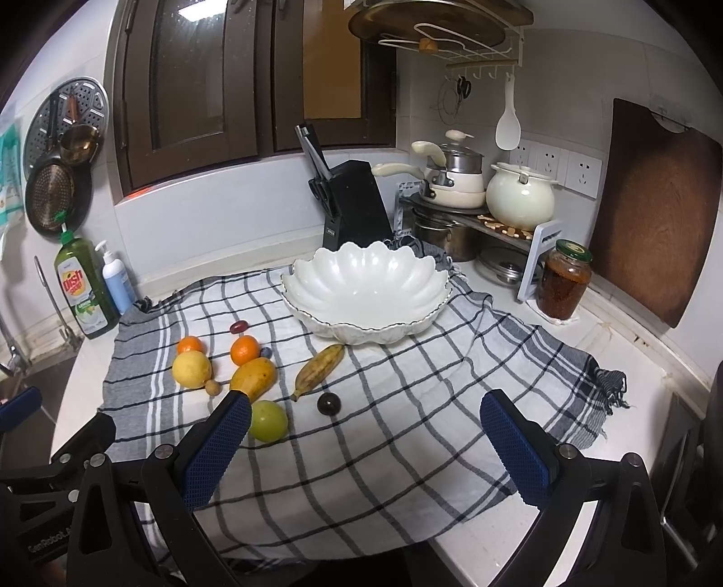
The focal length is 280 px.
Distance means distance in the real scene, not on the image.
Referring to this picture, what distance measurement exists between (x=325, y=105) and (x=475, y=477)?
2.772 ft

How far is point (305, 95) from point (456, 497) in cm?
85.7

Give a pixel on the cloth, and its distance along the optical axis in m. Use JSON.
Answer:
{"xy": [406, 433], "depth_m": 0.302}

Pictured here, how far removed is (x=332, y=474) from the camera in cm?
25.9

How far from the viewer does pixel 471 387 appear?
0.355 metres

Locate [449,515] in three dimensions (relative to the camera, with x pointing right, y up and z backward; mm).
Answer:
(83, -203, -211)

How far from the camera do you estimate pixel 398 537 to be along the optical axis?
0.664 feet

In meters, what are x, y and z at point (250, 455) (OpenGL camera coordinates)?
(-0.133, -0.167, -0.270)

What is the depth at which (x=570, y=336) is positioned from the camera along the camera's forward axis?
1.430 ft

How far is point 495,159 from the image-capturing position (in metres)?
0.611

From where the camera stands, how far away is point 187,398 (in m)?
0.327

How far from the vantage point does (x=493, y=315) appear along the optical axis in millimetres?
443

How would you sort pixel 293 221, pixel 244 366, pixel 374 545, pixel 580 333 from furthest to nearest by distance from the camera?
pixel 293 221 → pixel 580 333 → pixel 244 366 → pixel 374 545

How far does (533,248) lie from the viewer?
43.8cm

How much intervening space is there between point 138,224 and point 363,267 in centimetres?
54.5

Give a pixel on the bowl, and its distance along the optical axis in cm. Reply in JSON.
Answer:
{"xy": [366, 289], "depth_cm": 55.0}

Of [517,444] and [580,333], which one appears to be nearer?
[517,444]

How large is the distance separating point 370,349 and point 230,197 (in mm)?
473

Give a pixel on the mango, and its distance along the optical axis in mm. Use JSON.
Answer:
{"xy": [253, 378], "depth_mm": 330}

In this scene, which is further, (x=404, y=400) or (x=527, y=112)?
(x=527, y=112)
